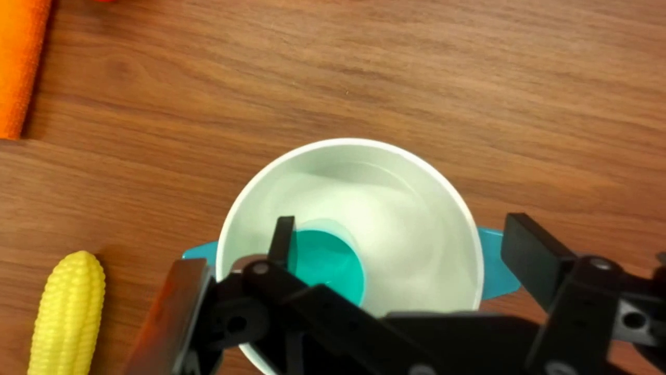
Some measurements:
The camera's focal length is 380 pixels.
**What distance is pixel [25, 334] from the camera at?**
Roughly 25.7 centimeters

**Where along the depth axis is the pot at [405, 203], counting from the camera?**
Roughly 24.0 centimeters

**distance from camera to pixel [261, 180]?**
Roughly 18.8 centimeters

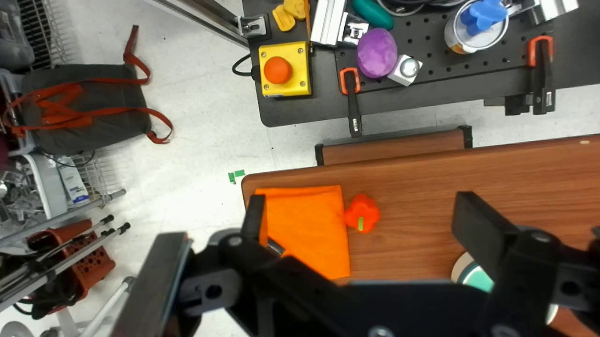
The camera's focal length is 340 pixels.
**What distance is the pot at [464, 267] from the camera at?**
Roughly 53.6 centimeters

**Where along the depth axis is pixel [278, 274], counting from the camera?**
Roughly 9.2 centimeters

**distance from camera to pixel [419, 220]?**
Roughly 54.5 centimeters

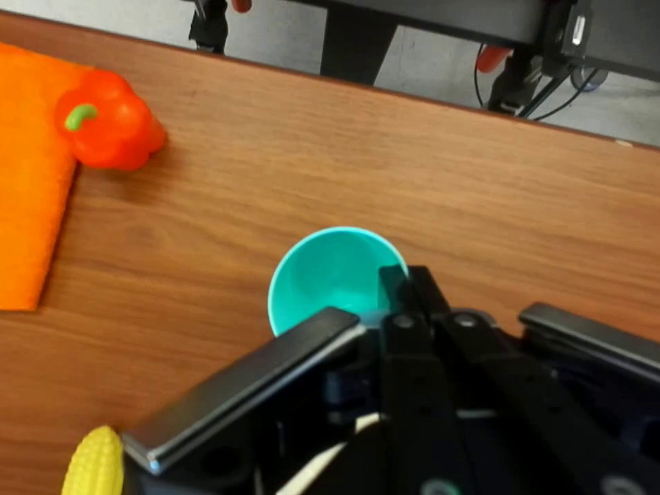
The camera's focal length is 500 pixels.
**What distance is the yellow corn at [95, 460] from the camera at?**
Roughly 28.5 centimeters

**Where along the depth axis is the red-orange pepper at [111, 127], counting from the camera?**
Roughly 26.7 centimeters

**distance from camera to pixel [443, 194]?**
Roughly 33.1 centimeters

